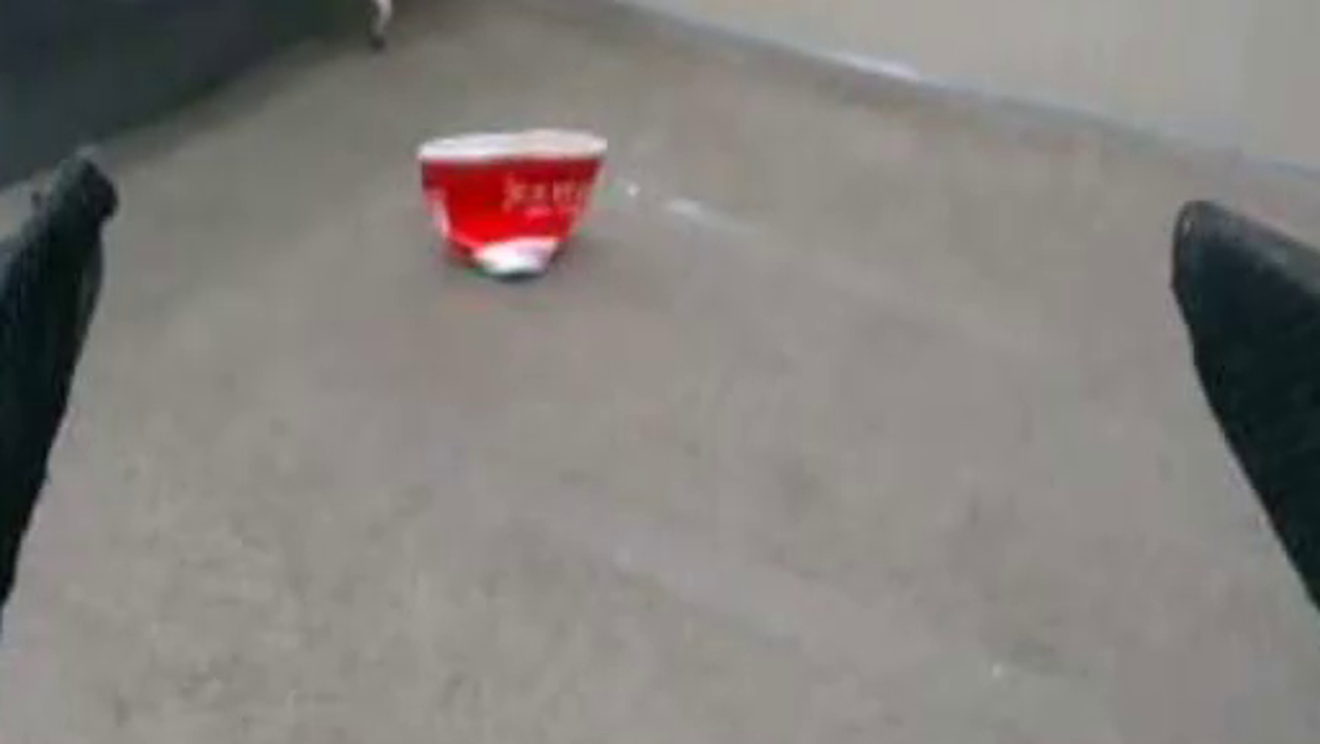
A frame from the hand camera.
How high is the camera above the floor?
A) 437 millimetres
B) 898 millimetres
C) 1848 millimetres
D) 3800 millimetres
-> A) 437 millimetres
